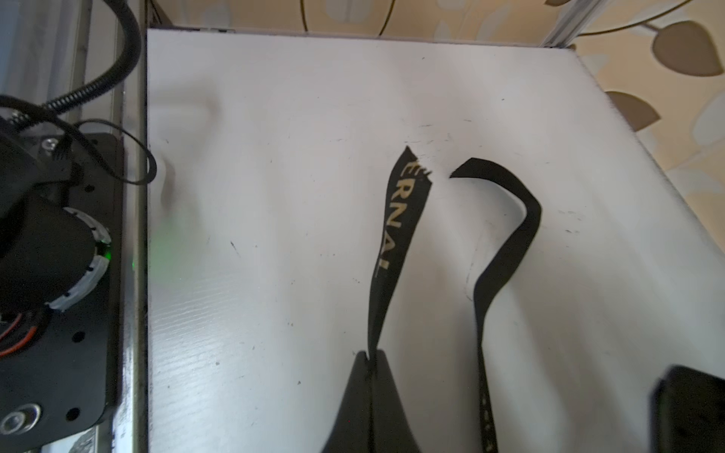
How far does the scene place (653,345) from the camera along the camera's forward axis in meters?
0.282

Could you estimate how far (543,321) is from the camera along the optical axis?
25.9 centimetres

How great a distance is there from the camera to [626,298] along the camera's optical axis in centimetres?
29.8

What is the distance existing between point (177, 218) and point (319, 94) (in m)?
0.193

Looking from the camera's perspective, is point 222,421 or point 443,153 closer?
point 222,421

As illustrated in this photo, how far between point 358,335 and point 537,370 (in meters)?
0.173

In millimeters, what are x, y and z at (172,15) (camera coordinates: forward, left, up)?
(335, 263, 253)

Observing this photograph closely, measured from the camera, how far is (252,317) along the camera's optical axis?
0.649 ft

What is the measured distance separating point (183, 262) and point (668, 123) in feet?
2.359

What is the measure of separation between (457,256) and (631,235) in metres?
0.273

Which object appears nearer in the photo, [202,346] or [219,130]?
[202,346]

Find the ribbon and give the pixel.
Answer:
[396,219]

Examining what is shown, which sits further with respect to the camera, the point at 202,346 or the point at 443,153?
the point at 443,153

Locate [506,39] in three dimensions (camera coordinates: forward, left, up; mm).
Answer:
(529, -281, 354)

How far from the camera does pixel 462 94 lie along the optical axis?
0.368 meters

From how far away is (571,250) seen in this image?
305 millimetres

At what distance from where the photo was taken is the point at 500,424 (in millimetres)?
212

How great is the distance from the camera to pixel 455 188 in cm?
29.8
